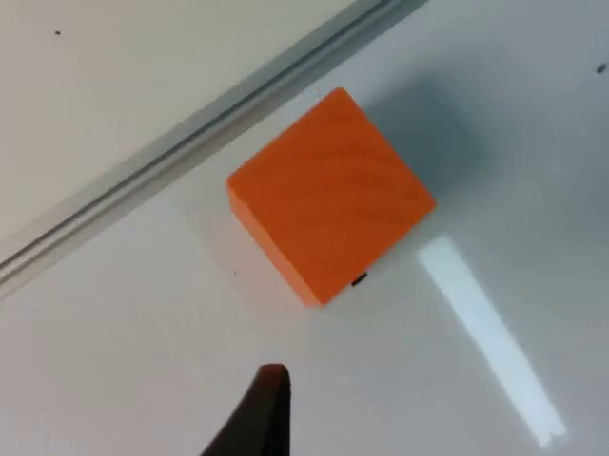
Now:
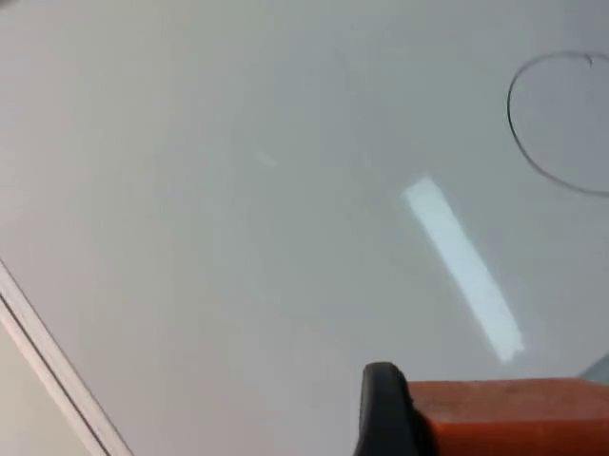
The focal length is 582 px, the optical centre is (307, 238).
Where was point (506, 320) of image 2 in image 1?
out of view
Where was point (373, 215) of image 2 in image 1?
out of view
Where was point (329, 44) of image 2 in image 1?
[425, 374]
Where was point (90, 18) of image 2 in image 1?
[73, 355]
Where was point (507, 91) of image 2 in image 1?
out of view
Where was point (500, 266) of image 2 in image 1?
out of view
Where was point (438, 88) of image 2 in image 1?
[581, 436]
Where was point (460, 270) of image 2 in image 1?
out of view
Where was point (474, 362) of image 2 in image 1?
out of view
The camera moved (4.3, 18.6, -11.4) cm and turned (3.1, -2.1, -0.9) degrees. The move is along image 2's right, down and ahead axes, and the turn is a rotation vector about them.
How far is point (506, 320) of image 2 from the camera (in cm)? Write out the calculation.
Same point in image 1: out of view, so can't triangulate
Depth ≈ 33.2 cm
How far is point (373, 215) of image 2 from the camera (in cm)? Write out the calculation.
Same point in image 1: out of view, so can't triangulate
Depth ≈ 33.5 cm
